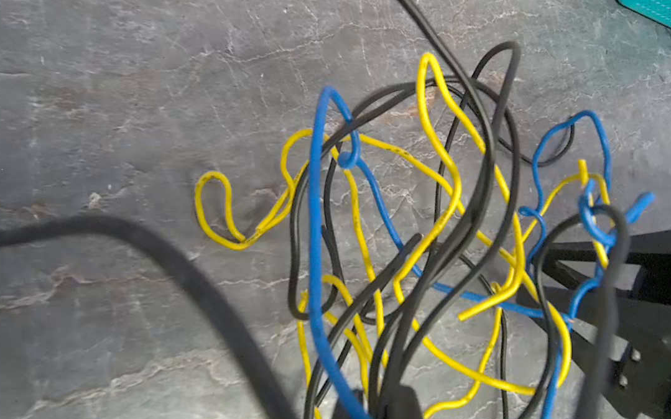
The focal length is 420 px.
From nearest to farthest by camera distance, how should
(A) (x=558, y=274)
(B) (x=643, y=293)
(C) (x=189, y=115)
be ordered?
(C) (x=189, y=115) < (B) (x=643, y=293) < (A) (x=558, y=274)

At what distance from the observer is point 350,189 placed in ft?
0.77

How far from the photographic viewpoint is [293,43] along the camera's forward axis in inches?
8.93

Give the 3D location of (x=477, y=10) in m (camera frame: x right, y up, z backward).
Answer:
(0.107, 0.140, -0.298)

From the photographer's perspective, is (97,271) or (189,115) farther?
(189,115)

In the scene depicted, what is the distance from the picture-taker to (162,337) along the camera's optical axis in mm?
185

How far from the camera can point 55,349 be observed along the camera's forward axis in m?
0.17

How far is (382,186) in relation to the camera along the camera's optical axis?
24.3 centimetres

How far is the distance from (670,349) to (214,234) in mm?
210

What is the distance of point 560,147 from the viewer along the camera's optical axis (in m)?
0.33

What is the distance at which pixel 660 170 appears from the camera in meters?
0.40

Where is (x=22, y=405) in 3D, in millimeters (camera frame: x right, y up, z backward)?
(-110, -64, -163)

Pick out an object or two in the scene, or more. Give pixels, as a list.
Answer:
- blue cable (315,262)

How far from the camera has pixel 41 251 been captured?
170mm

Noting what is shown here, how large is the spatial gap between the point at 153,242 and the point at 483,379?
177 mm

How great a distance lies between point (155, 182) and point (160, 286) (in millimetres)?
42

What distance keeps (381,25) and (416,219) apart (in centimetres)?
11.5

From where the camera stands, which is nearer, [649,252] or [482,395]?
[649,252]
